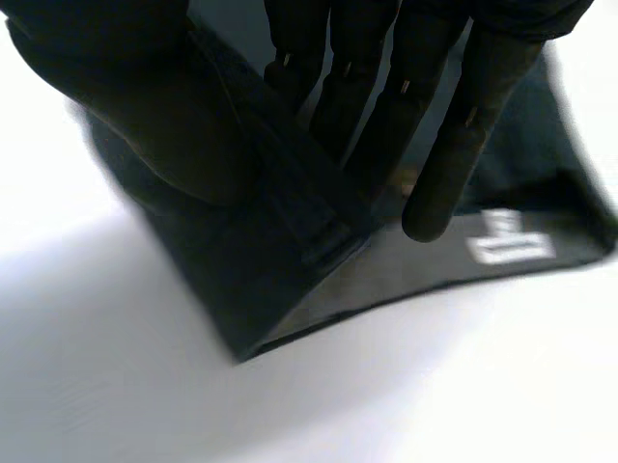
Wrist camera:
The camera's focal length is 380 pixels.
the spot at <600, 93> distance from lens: 38 cm.
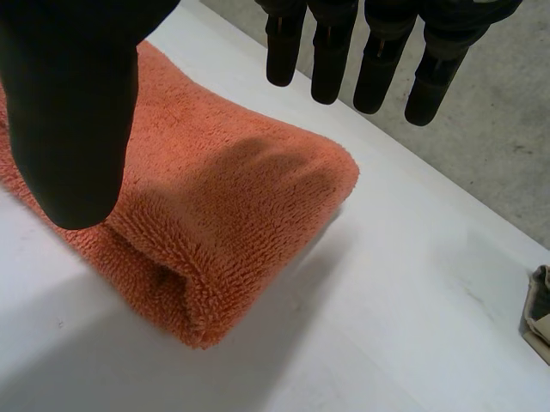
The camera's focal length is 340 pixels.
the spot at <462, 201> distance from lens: 54 cm.
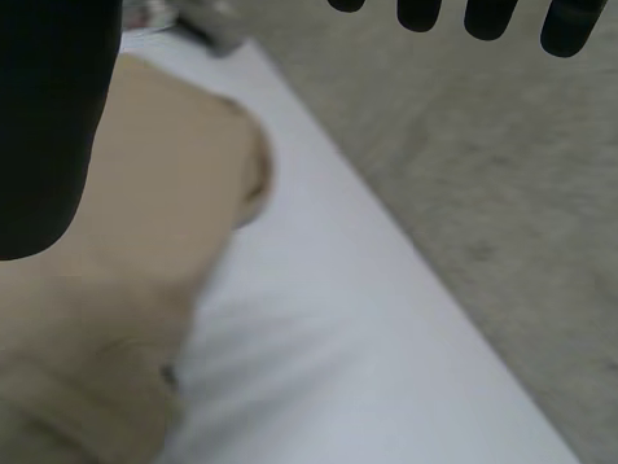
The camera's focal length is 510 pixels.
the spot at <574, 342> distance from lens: 62 cm.
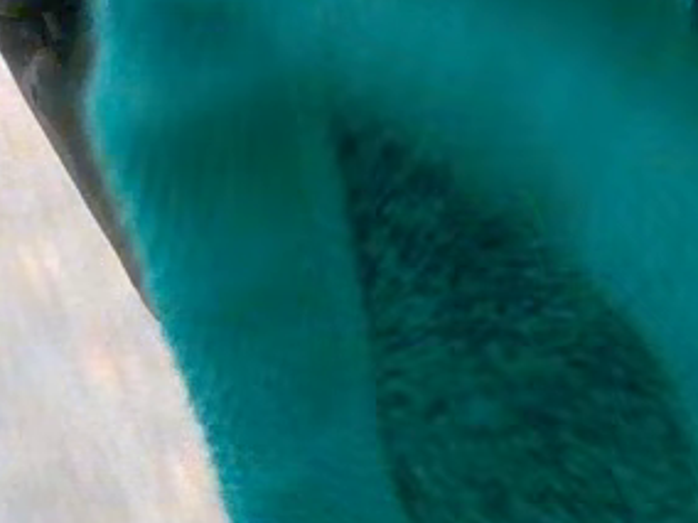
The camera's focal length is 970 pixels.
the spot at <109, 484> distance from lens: 63 cm.
